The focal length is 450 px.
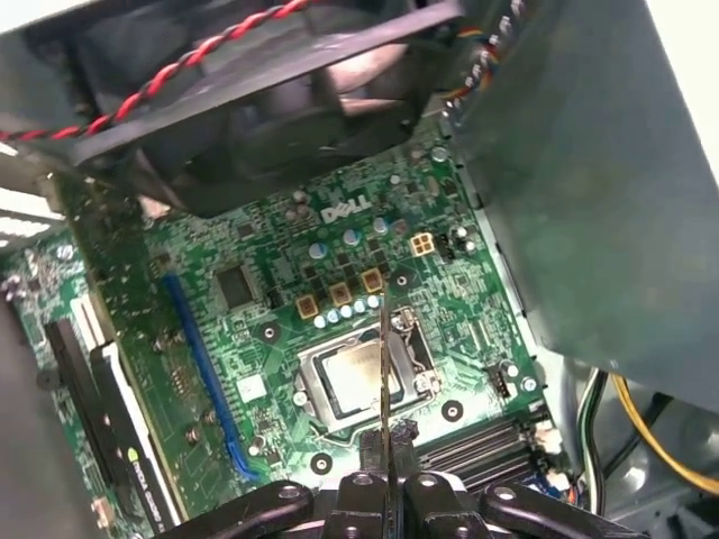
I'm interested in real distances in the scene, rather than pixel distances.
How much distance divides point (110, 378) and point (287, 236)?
10.8 centimetres

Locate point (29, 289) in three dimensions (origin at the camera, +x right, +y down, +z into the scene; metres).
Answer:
(-0.173, 0.007, 0.232)

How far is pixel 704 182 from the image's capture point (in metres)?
0.101

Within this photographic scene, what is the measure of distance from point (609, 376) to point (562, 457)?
0.190 feet

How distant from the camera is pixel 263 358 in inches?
9.26

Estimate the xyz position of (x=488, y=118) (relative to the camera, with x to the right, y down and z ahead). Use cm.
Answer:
(5.8, -7.0, 19.8)

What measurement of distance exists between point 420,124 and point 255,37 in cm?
16.0

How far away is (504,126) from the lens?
18.6cm

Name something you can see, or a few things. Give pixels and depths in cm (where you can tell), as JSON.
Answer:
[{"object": "silver CPU", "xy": [347, 375], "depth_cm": 23.0}, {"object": "ram", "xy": [384, 359]}, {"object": "black fan", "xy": [258, 101]}]

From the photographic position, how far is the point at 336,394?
232mm

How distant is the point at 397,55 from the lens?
12.4cm

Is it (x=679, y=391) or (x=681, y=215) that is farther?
(x=679, y=391)

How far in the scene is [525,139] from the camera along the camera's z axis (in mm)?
175

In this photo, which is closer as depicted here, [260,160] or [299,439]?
[260,160]

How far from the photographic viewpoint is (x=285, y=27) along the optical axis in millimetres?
92

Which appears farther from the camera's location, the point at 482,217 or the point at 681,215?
the point at 482,217

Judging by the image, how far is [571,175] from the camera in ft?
0.501

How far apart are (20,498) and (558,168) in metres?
0.267
